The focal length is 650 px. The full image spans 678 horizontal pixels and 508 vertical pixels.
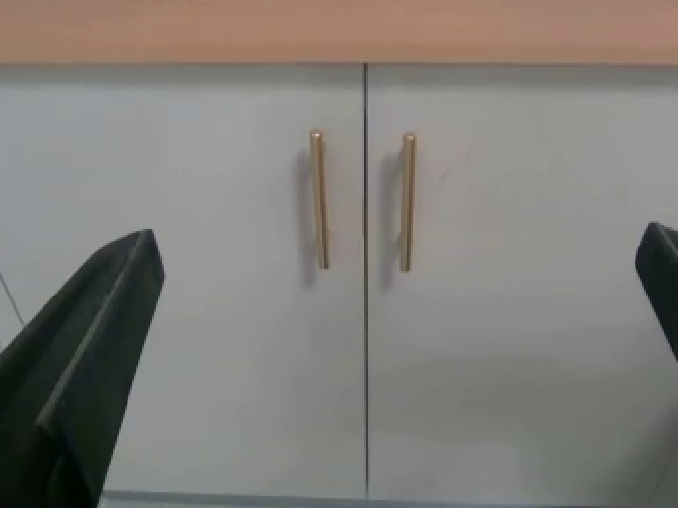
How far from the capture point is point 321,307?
2.414ft

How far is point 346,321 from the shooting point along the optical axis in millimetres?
747

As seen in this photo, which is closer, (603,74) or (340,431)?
(603,74)

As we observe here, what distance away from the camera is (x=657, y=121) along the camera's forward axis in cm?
56.8

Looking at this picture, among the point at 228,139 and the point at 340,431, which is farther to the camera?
the point at 340,431

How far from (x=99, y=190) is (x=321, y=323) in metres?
0.28

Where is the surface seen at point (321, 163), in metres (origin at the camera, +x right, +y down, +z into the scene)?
(-0.016, -0.082, 0.587)

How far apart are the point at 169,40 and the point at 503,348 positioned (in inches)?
19.36

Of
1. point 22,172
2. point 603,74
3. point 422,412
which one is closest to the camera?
point 603,74

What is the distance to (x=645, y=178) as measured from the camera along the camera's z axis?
0.60 m

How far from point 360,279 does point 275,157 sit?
6.71 inches

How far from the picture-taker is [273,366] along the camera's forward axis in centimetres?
80.4

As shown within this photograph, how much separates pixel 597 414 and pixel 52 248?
69.2 cm

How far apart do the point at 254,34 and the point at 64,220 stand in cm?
29.0

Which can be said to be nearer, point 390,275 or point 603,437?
point 390,275

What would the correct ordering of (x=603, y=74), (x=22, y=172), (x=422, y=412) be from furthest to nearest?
1. (x=422, y=412)
2. (x=22, y=172)
3. (x=603, y=74)

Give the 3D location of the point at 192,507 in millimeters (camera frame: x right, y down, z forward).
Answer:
(-258, 445, 1120)

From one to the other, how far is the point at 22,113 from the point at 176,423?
0.47 metres

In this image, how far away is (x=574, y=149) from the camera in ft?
1.93

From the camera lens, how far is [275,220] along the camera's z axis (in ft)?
2.17

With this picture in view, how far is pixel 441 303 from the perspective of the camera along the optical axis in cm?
71.9

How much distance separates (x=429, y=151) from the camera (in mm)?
601

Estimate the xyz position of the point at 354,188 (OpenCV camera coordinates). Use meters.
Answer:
(0.015, -0.063, 0.633)
